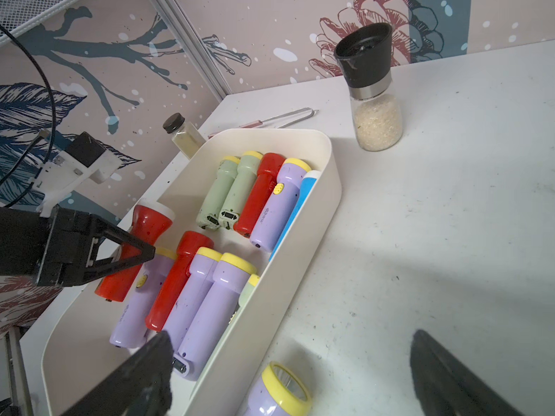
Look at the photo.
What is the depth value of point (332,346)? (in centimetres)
22.0 cm.
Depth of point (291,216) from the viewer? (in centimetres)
28.9 cm.
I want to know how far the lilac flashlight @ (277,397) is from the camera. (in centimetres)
17.9 cm.
